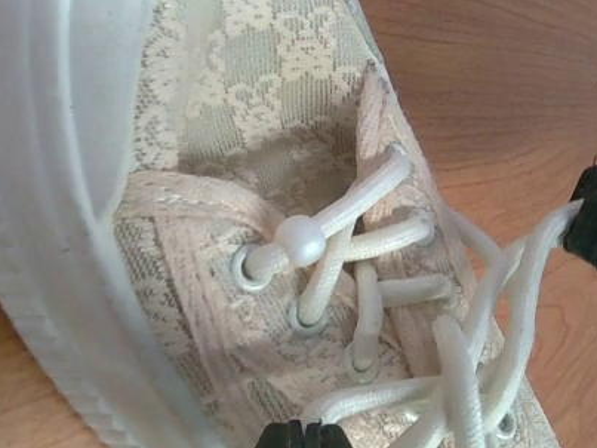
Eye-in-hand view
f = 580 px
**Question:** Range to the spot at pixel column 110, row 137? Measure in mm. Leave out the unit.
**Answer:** 94

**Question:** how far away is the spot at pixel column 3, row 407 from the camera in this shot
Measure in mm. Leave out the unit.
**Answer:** 122

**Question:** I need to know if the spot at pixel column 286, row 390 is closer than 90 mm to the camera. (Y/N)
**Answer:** N

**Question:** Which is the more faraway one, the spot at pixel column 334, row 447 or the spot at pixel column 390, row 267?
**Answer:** spot at pixel column 390, row 267

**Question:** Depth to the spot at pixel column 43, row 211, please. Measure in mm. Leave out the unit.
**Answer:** 96

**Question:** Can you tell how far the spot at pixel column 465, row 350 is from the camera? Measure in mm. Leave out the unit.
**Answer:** 115

